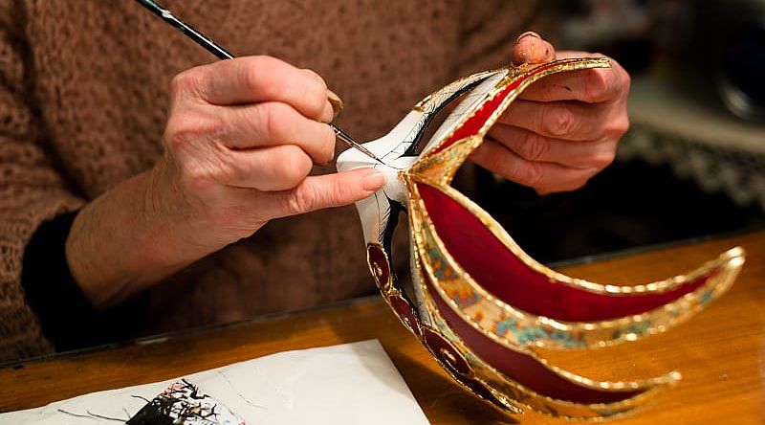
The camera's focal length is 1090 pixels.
Prompt: Give the 3D distance separating the point at (277, 252) and the venetian carnival mask at (498, 277). Round it.
Response: 0.32 meters

Prompt: Give the 3D distance separating the point at (560, 150) and the point at (20, 32). Round it.
Response: 0.39 meters

Prompt: Tell me the distance from the viewpoint to the venetian carnival mask. Round it.
Response: 0.58 meters

Prompt: Depth-wise, the point at (20, 32) or the point at (536, 286): which comes first?
Response: the point at (536, 286)

Prompt: Work out how far the point at (277, 252) is from the camera's viewpoint. Round it.
Response: 0.86 meters

Prompt: does the point at (560, 150) sit further than 1 meter away from the lens
Response: no

